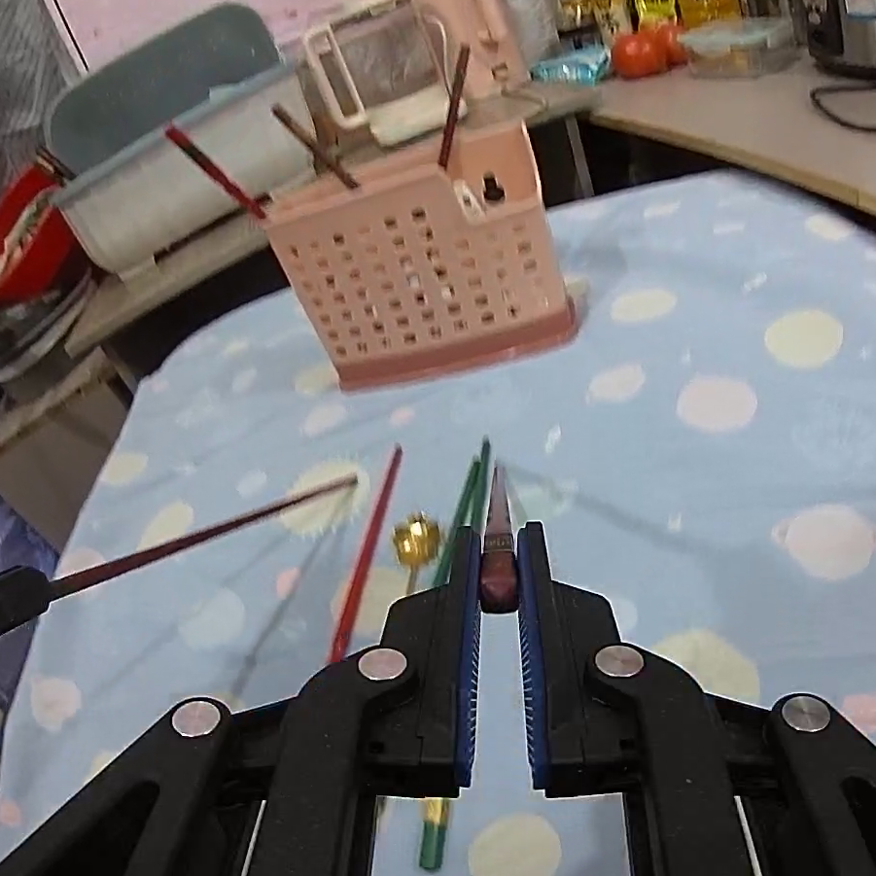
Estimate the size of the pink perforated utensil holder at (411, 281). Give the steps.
True span ≈ 16.4 cm
Edges: (389, 155), (448, 371)
Apparent span = sqrt((448 - 389)^2 + (371 - 155)^2) = 224 px
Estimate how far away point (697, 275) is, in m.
0.436
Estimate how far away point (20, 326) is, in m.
0.723
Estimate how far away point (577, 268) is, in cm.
49.9
